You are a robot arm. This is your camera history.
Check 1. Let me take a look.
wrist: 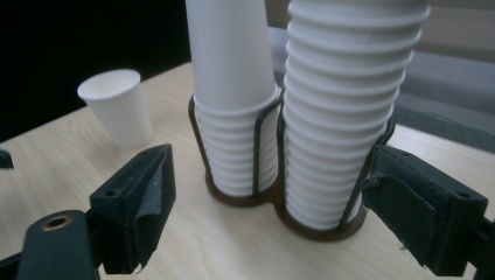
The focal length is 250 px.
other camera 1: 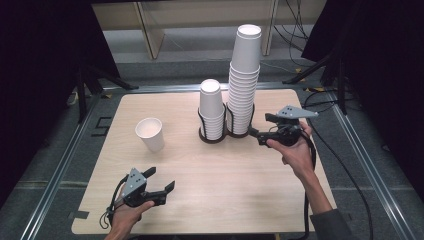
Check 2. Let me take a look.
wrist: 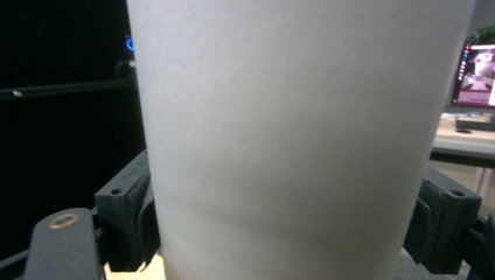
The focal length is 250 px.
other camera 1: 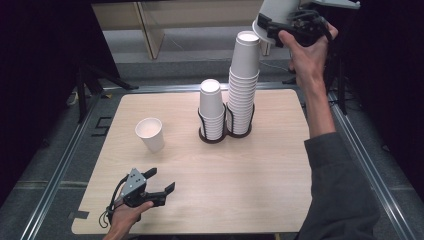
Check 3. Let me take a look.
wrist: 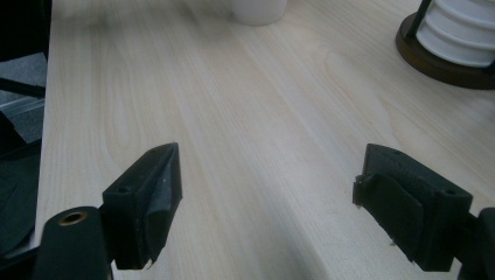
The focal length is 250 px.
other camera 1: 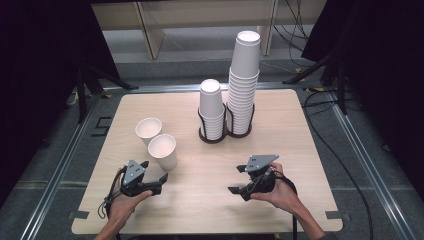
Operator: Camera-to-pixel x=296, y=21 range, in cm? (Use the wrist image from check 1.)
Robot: 17.0
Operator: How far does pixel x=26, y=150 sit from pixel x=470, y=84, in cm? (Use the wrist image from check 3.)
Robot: 56.5
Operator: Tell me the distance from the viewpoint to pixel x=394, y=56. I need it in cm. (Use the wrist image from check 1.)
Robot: 15.8
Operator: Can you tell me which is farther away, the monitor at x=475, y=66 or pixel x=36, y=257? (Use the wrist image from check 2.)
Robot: monitor at x=475, y=66
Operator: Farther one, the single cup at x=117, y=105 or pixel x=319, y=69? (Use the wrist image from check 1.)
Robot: single cup at x=117, y=105
